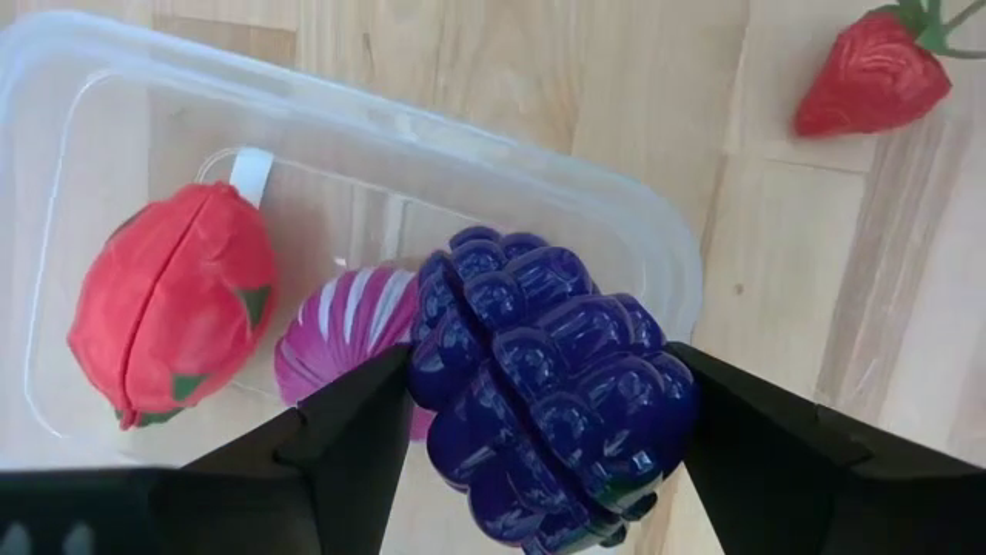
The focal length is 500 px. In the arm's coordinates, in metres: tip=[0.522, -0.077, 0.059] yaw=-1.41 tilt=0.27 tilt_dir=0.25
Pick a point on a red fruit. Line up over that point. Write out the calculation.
Red fruit: pixel (170, 301)
Where the gripper would land: (543, 369)
Error right in the image ≈ -0.095 m
Error up in the image ≈ 0.012 m
Image right, in the arm's axes = (cos(yaw), sin(yaw)) = (cos(-1.41), sin(-1.41)) = (0.160, -0.987)
Image up, in the arm's axes = (-sin(yaw), cos(yaw)) = (0.987, 0.160)
Move = error right × image right + error up × image up = -0.095 × (0.160, -0.987) + 0.012 × (0.987, 0.160) = (-0.003, 0.096) m
Target = tip + move = (0.522, -0.077) + (-0.003, 0.096) = (0.519, 0.019) m
Length of the move = √((-0.003)² + 0.096²) = 0.096 m
Already lined up (within 0.02 m)? 0.096 ≥ 0.02, so no
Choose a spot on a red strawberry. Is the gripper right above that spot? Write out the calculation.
Red strawberry: pixel (871, 77)
Where the gripper would land: (543, 369)
Error right in the image ≈ 0.090 m
Error up in the image ≈ 0.072 m
Image right, in the arm's axes = (cos(yaw), sin(yaw)) = (cos(-1.41), sin(-1.41)) = (0.160, -0.987)
Image up, in the arm's axes = (-sin(yaw), cos(yaw)) = (0.987, 0.160)
Move = error right × image right + error up × image up = 0.090 × (0.160, -0.987) + 0.072 × (0.987, 0.160) = (0.085, -0.077) m
Target = tip + move = (0.522, -0.077) + (0.085, -0.077) = (0.607, -0.154) m
Length of the move = √(0.085² + (-0.077)²) = 0.115 m
Lined up (within 0.02 m)? 0.115 ≥ 0.02, so no
